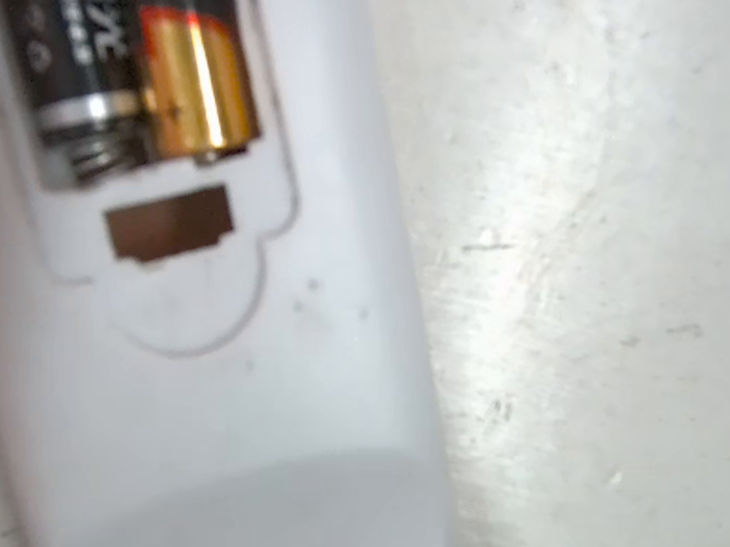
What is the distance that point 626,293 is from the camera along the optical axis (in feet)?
0.32

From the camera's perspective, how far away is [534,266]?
0.314 ft

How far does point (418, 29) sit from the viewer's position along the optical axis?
0.09m

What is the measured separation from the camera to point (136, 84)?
2.65 inches

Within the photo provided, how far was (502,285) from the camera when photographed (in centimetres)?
9.6

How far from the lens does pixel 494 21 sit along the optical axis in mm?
90

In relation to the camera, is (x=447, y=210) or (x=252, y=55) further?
(x=447, y=210)

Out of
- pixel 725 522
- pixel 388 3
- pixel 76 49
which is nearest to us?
pixel 76 49

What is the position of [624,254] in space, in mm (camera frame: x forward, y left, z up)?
(98, -35, 2)

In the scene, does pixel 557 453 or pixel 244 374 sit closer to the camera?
pixel 244 374

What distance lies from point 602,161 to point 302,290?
0.05 meters

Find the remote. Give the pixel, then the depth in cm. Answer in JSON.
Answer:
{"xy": [255, 454], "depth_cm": 7.3}

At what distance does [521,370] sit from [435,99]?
3.6cm

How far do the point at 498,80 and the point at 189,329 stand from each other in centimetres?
4.9

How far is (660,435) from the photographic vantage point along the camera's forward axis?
0.10 m

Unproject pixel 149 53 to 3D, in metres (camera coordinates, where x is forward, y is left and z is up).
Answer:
(0.066, 0.021, 0.019)

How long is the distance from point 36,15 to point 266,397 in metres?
0.04

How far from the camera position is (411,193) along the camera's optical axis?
0.299ft
